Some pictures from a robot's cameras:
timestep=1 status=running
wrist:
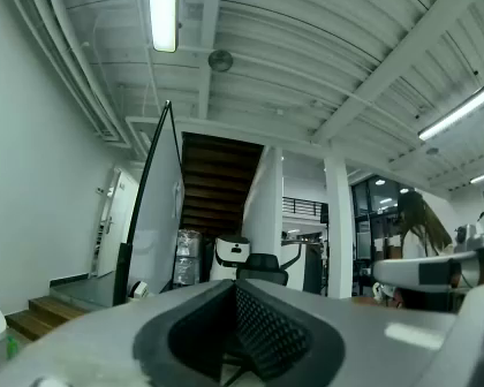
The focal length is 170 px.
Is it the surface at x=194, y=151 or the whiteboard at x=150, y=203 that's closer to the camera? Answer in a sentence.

Pretty sure it's the whiteboard at x=150, y=203.

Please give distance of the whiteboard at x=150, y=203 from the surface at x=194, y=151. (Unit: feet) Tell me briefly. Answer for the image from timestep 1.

Straight line: 7.0 ft.

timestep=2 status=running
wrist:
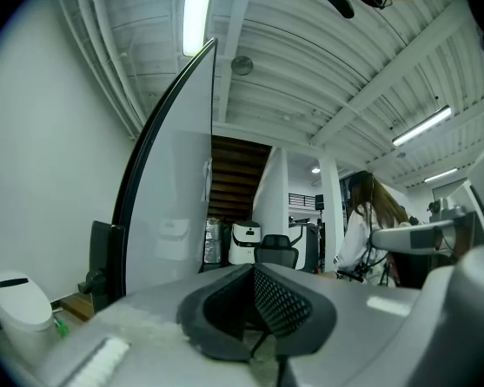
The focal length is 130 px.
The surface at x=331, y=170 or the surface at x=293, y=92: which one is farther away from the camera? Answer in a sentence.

That would be the surface at x=331, y=170.

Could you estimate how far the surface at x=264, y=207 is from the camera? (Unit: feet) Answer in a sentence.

It's roughly 8.3 ft from the lens.

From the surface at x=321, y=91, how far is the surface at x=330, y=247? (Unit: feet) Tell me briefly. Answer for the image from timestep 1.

About 6.3 ft apart.

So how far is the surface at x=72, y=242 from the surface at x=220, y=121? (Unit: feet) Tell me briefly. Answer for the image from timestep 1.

Around 8.8 ft, point to point.

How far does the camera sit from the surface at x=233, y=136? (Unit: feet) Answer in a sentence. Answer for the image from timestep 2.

Its depth is about 6.5 ft.

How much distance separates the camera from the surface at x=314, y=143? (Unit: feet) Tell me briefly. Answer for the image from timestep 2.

Around 6.6 ft.

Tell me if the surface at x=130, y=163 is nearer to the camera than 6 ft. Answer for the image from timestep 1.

No

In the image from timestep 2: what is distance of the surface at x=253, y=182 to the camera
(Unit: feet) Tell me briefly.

Close to 9.4 ft.

